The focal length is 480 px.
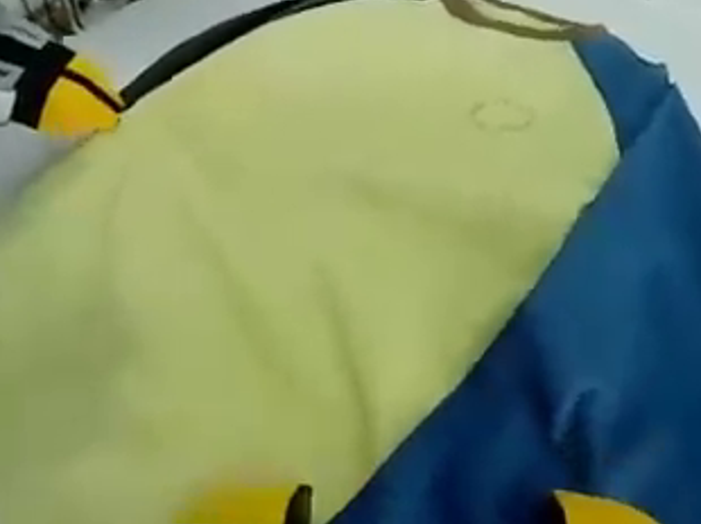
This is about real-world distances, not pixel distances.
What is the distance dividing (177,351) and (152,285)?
0.036 m

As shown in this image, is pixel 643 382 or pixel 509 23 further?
pixel 509 23

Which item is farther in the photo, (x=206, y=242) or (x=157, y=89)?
(x=157, y=89)

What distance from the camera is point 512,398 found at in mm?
131

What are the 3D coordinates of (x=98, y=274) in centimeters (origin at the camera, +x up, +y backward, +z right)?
(-0.5, -19.4, -11.4)

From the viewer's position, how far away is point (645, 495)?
106 mm

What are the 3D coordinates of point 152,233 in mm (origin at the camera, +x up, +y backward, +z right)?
(13, -205, -91)

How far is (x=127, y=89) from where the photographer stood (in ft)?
0.949

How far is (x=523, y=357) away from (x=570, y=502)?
0.053m

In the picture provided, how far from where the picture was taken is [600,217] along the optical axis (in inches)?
6.45

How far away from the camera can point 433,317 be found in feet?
0.519

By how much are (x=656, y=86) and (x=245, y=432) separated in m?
0.282

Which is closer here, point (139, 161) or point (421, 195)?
point (421, 195)

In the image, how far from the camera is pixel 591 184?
185mm

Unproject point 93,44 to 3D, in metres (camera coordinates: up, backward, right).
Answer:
(0.228, -0.415, -0.278)

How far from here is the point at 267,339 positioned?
0.163 meters

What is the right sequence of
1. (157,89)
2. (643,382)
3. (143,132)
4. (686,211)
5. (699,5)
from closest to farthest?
(643,382), (686,211), (143,132), (157,89), (699,5)

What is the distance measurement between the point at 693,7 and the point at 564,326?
0.425 m

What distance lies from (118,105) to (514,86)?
23.9 cm

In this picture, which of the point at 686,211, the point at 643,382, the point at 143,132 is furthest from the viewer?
the point at 143,132

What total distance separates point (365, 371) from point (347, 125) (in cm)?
13.4

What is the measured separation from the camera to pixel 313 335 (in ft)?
0.530

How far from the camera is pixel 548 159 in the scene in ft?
0.654
